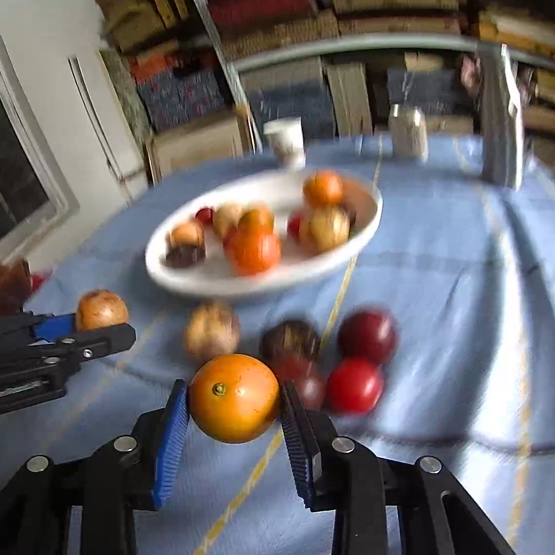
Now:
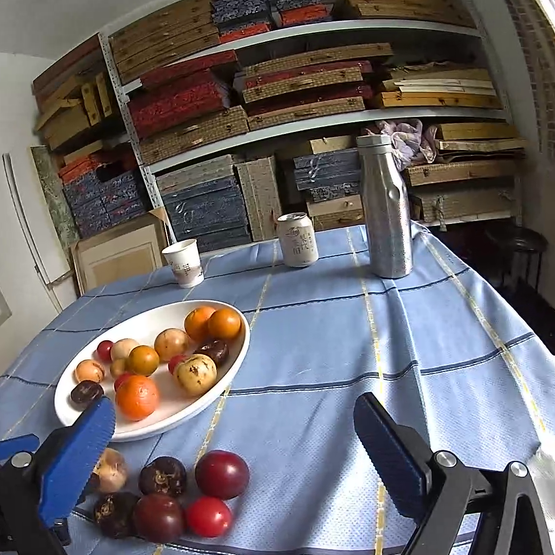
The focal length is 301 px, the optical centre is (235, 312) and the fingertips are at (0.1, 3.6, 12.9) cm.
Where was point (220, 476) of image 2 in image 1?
[374, 336]
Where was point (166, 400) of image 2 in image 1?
[288, 259]
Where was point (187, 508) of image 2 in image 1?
[326, 377]
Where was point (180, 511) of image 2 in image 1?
[320, 380]
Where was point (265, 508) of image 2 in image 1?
[412, 384]
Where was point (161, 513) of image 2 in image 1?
[300, 378]
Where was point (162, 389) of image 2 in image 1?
[283, 246]
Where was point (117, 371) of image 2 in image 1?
[222, 232]
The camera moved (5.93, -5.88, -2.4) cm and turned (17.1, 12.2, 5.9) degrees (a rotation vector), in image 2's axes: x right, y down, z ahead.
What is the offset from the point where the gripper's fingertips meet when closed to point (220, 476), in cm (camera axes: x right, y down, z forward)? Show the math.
In image 1: (374, 336)
Lens distortion: too large to triangulate
Depth by eye ~ 18.5 cm
Right of the camera ~ -1.0 cm
Down from the camera ~ 11.3 cm
Offset = (right, down, depth) - fingertips = (-1.0, 11.3, 18.5) - (0.1, 3.6, 12.9) = (-1.1, 7.7, 5.6) cm
Would closing now pinch that exact spot? no
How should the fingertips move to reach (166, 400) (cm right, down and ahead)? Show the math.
In image 1: (288, 259)
Lens distortion: too large to triangulate
Depth by eye ~ 30.1 cm
Right of the camera ~ -7.3 cm
Down from the camera ~ 9.3 cm
Offset = (right, down, depth) - fingertips = (-7.3, 9.3, 30.1) - (0.1, 3.6, 12.9) = (-7.4, 5.7, 17.2) cm
Would closing now pinch that exact spot? no
